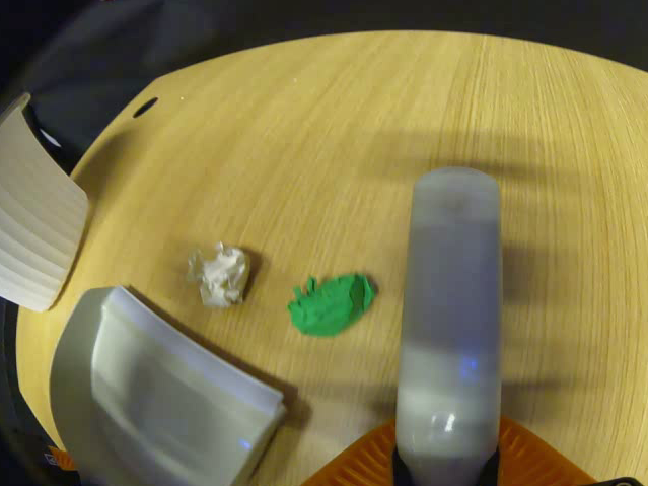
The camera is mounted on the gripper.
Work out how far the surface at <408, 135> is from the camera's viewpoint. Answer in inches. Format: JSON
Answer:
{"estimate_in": 9.2}
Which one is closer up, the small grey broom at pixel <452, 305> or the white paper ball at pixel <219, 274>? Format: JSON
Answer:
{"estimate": "small grey broom"}
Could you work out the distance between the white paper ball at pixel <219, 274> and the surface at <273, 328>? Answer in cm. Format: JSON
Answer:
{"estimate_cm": 5.2}
